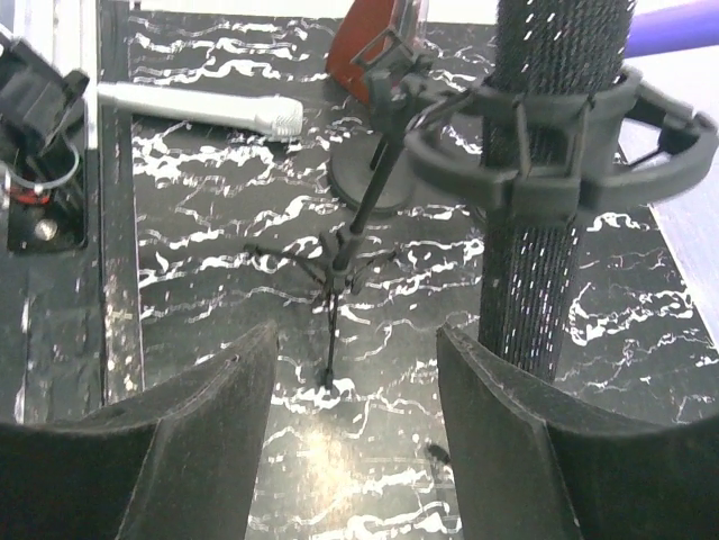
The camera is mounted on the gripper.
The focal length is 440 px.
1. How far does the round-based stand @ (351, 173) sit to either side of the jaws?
left by 1.0 cm
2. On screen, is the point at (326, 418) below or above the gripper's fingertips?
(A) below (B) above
(A)
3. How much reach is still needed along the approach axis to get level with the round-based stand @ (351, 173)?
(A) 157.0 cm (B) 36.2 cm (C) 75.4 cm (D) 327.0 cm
(B)
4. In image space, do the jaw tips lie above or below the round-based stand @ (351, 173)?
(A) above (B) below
(B)
